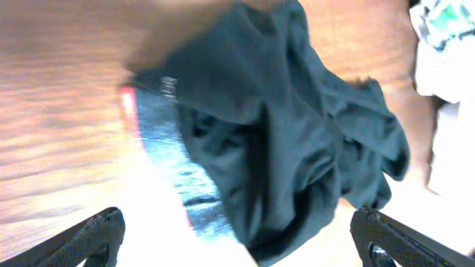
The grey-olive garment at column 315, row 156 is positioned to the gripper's right.
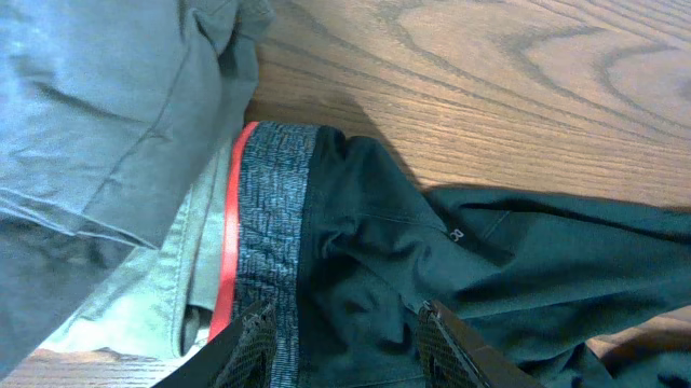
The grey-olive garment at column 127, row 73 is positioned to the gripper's left.
